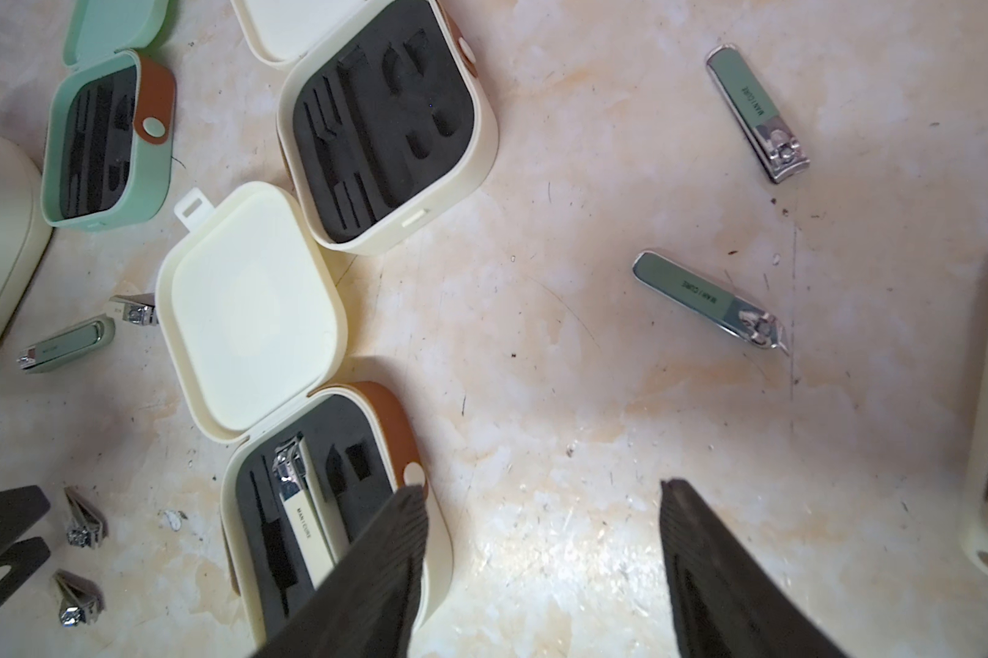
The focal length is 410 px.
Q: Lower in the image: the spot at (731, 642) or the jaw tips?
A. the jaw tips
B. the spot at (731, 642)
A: B. the spot at (731, 642)
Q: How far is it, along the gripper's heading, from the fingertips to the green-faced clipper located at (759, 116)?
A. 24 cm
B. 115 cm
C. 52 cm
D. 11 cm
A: D. 11 cm
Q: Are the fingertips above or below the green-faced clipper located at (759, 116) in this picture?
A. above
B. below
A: B. below
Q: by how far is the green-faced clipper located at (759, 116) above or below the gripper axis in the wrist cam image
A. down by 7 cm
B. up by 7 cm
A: B. up by 7 cm
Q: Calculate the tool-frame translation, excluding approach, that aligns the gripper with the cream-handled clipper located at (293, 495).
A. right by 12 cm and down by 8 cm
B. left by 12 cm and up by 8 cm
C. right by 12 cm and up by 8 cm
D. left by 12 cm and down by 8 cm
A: D. left by 12 cm and down by 8 cm
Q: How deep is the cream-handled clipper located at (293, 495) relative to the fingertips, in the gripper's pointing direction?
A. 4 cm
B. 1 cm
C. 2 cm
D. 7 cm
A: D. 7 cm
